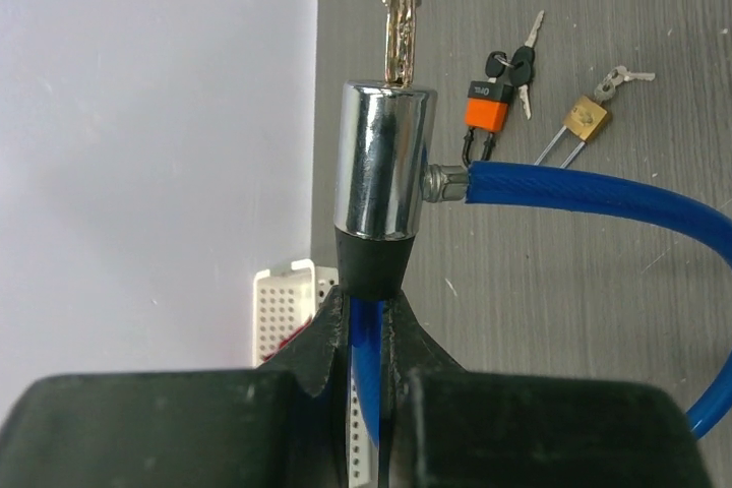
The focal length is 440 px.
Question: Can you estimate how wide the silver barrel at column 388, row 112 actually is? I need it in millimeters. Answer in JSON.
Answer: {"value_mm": 23}

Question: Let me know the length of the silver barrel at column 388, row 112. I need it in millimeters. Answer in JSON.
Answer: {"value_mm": 39}

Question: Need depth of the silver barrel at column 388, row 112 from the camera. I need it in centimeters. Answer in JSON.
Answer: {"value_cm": 10.5}

